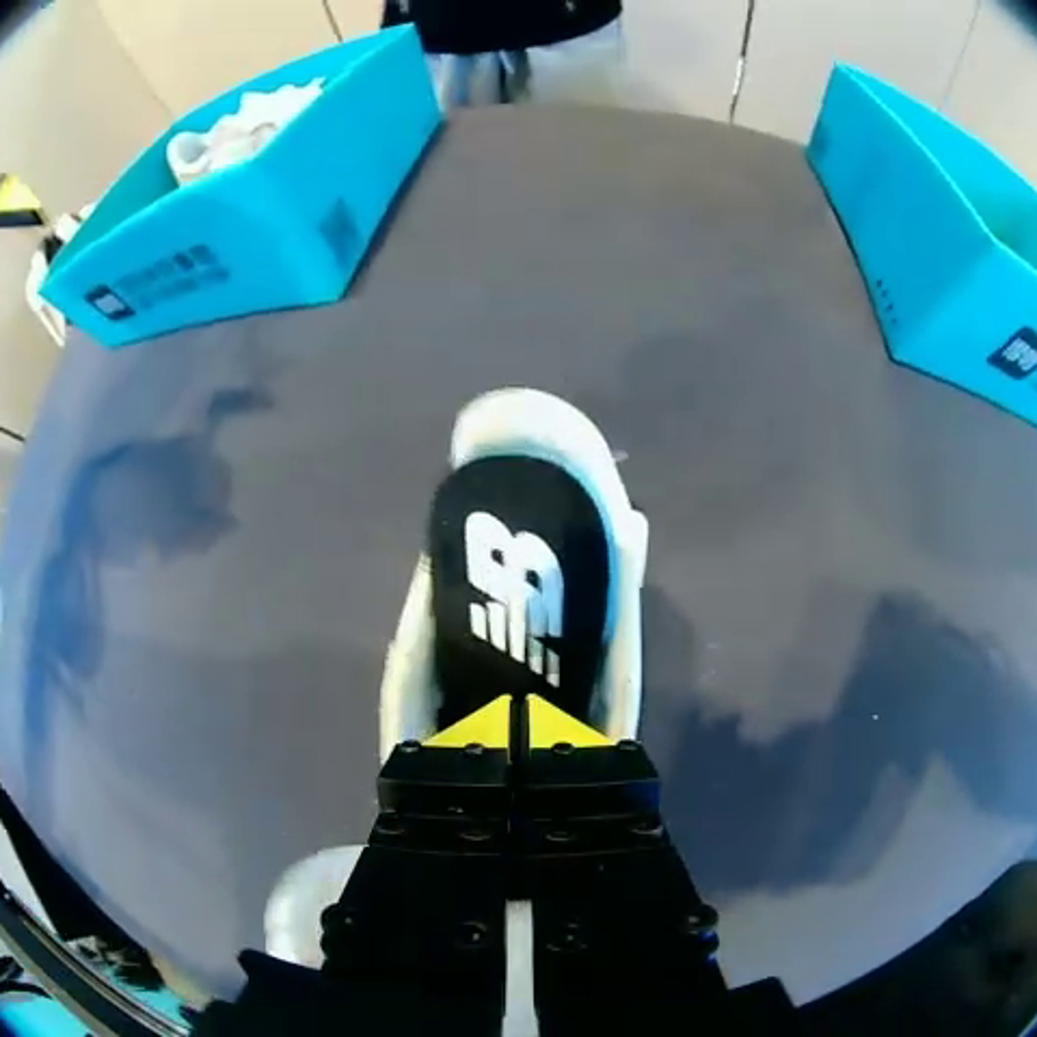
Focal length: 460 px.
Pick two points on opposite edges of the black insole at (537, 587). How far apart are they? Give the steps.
Real size ≈ 5.2 cm
Edges: (433, 594), (607, 584)
Size in pixels = √((607 - 433)² + (594 - 584)²) = 174 px
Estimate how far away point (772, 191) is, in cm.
27.7
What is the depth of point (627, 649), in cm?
12.5
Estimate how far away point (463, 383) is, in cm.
25.8
